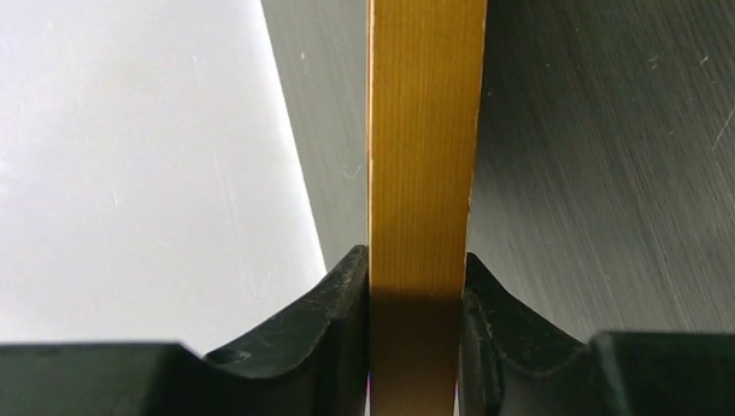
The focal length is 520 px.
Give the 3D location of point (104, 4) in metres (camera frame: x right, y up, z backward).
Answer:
(-0.334, 0.260, -0.691)

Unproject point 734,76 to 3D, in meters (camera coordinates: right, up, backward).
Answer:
(0.134, 0.048, -0.175)

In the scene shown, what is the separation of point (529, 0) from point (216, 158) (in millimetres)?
510

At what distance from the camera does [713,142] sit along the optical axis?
0.612 feet

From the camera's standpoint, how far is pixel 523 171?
0.290 m

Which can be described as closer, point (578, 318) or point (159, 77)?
point (578, 318)

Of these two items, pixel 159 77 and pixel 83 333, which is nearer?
pixel 83 333

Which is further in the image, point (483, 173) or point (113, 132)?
point (113, 132)

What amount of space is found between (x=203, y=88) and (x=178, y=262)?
0.230 m

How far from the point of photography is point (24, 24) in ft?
2.142

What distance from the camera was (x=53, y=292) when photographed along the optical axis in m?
0.595

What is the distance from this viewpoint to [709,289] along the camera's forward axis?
0.199 metres

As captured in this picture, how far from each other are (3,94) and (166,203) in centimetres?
21.2

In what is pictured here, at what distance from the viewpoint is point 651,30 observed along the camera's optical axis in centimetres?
20.2

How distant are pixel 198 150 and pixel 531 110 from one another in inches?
20.02

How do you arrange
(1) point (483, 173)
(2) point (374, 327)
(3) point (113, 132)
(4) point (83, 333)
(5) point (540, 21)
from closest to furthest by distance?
(2) point (374, 327), (5) point (540, 21), (1) point (483, 173), (4) point (83, 333), (3) point (113, 132)

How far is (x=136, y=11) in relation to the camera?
70.3 centimetres

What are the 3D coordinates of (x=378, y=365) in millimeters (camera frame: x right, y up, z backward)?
(3, -36, -119)

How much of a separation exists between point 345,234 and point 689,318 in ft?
1.316

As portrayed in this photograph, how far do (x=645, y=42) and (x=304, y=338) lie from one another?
197 mm

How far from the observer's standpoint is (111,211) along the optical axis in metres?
0.633

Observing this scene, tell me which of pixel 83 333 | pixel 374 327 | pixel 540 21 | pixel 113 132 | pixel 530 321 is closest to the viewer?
pixel 530 321

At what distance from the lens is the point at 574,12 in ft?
0.781
